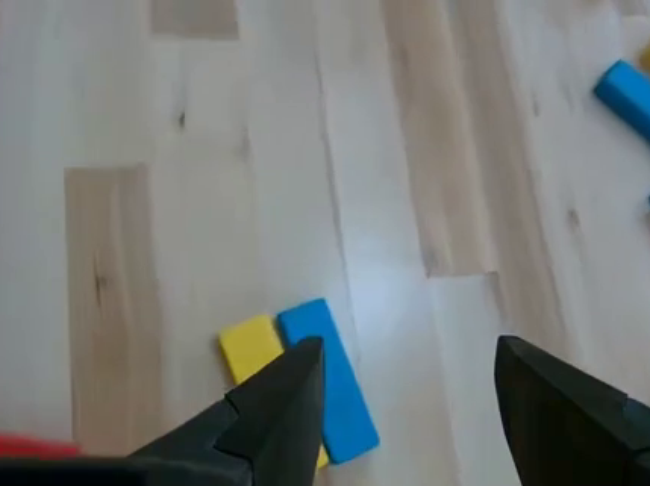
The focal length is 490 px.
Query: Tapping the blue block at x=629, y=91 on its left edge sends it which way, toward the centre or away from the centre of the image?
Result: away from the centre
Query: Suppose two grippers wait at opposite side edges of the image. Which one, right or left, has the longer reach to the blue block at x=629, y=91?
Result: left
